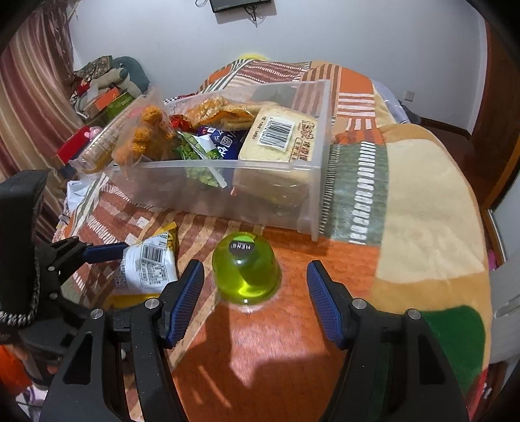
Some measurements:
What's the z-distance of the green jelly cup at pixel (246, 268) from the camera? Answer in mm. 118 mm from the camera.
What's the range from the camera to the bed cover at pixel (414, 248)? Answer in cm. Its depth is about 12.4 cm.
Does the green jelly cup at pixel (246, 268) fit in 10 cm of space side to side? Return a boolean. True
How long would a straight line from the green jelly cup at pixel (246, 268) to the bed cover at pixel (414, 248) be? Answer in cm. ~13.6 cm
